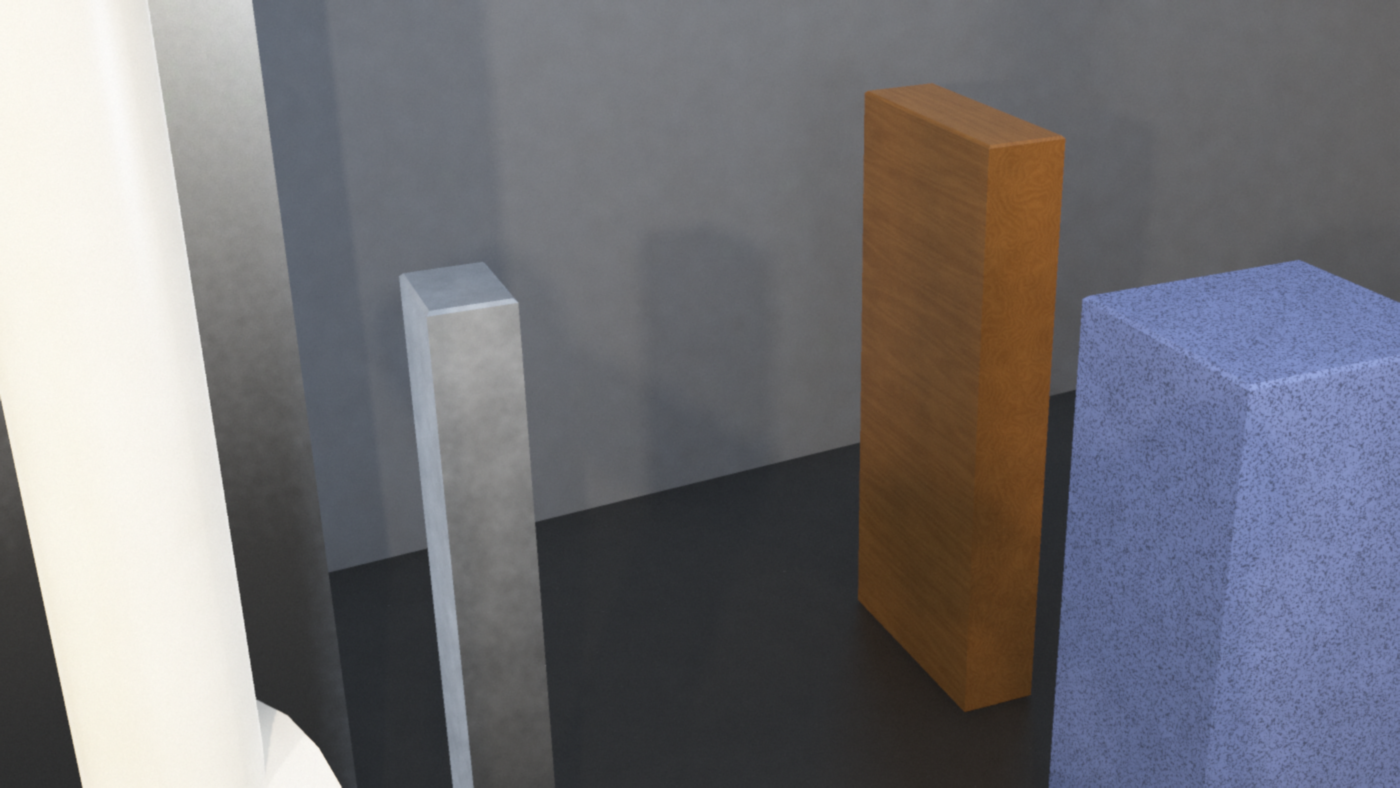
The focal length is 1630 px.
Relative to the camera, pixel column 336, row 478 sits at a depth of 3.1 m.
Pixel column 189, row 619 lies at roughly 0.6 m from the camera.
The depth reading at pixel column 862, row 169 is 3.4 m.
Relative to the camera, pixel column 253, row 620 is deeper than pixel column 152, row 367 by 1.4 m.
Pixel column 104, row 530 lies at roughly 0.6 m from the camera.
